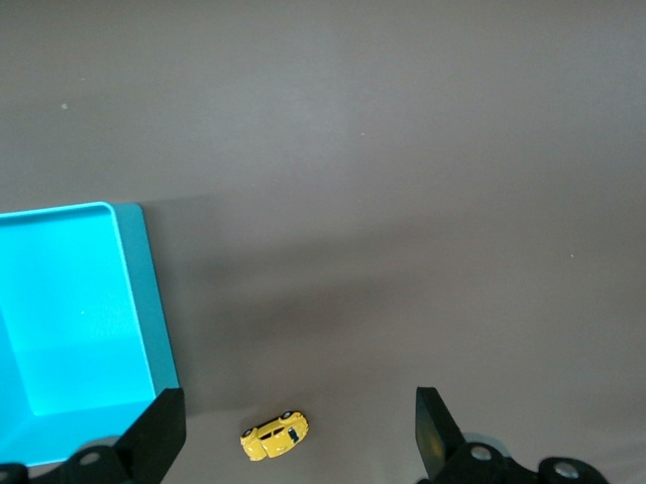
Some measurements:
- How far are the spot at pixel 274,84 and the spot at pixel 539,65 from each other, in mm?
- 363 millimetres
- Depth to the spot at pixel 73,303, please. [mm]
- 552 millimetres
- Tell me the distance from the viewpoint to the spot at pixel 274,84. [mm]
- 512 millimetres
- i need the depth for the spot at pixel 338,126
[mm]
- 530 millimetres
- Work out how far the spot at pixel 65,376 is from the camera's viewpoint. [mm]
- 575 millimetres
